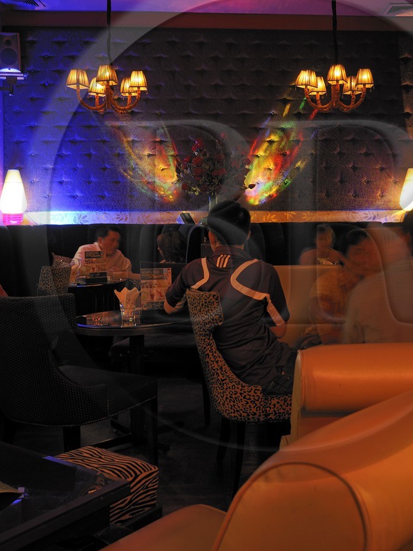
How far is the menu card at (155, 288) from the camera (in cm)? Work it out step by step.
Opposite edges: (155, 267), (155, 308)
Actual size ≈ 24.2 cm
Apparent size = 308 - 267 = 41 px
Focal length ≈ 660 px
Distance from the camera = focal length · actual size / apparent size = 660 · 24.2 / 41 = 389.6 cm
